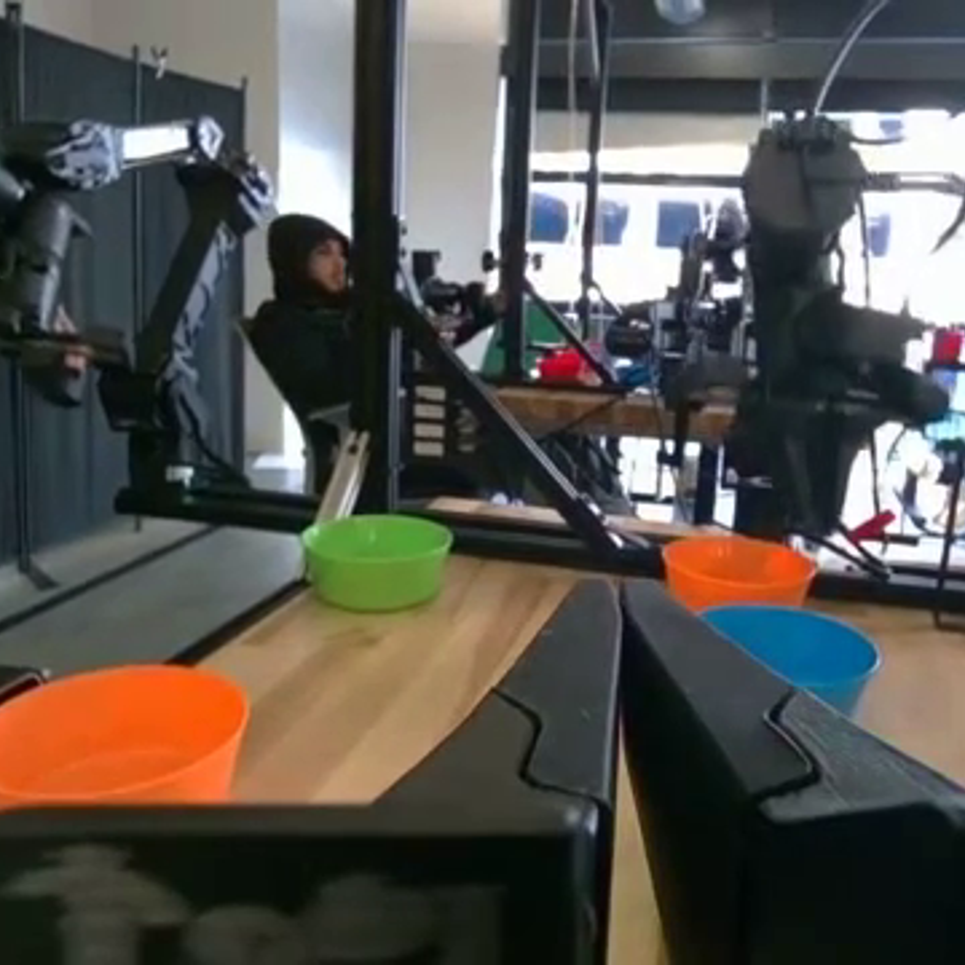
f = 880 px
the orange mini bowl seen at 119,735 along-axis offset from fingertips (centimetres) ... 26.8
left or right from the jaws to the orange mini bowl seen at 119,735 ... left
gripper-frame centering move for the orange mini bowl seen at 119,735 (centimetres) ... 23.1 to the left, 22.1 down
